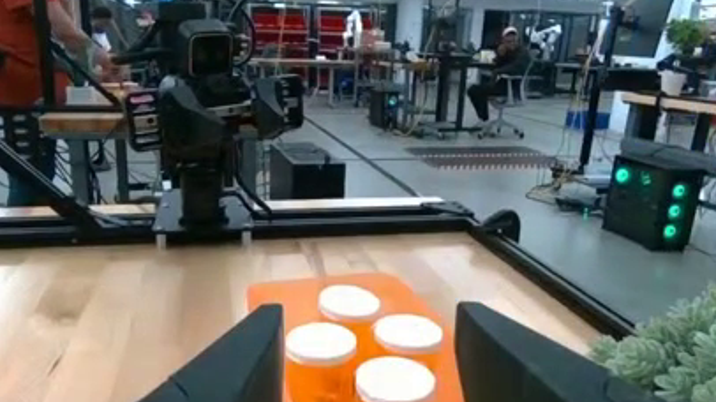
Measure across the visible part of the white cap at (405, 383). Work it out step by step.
Actual span ≈ 4.5 cm
Edges: (357, 383), (434, 383)
Span in the image = 434 - 357 = 77 px
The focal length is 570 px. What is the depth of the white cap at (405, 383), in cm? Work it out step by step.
Distance = focal length × actual span / span in the image = 570 × 4.5 / 77 = 33.3 cm
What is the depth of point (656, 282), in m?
2.707
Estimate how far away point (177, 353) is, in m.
0.486
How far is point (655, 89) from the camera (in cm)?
285.6
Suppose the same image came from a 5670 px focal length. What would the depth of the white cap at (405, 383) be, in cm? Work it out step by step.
Distance = focal length × actual span / span in the image = 5670 × 4.5 / 77 = 331.4 cm
